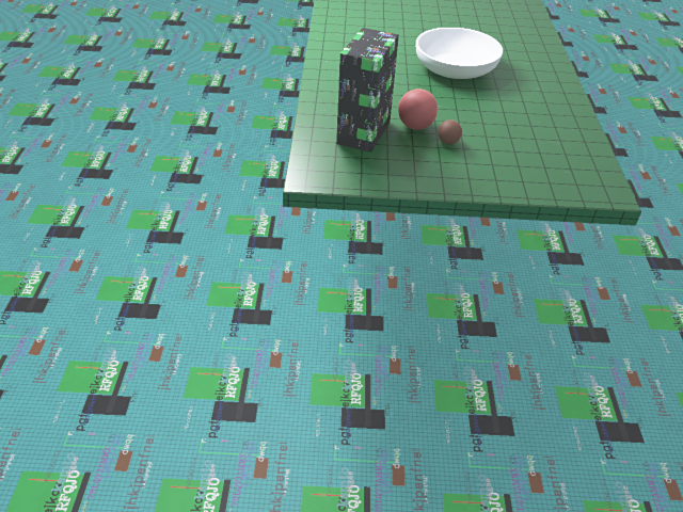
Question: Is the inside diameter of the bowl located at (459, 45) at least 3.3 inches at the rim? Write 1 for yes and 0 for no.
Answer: 1

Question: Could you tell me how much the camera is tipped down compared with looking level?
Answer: 42°.

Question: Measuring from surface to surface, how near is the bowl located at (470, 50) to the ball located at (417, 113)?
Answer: 4.8 inches.

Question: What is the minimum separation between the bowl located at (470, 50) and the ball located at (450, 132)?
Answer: 6.6 inches.

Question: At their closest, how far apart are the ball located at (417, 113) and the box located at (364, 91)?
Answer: 0.5 inches.

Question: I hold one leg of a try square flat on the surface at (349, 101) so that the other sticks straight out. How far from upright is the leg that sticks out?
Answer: 90°.

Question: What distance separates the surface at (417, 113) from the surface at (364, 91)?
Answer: 4.8 inches.

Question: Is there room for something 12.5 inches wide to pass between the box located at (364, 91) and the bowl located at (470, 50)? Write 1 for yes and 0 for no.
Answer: 0

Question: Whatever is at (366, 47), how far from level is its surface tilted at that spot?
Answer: 0°.

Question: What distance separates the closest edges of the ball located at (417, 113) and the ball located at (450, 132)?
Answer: 0.7 inches.

